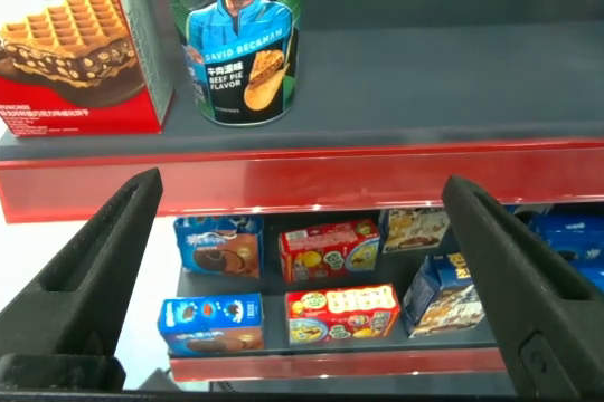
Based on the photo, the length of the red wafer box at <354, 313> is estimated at 0.15 m.
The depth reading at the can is 0.19 m.
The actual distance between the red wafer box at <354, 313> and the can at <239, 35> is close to 0.39 m.
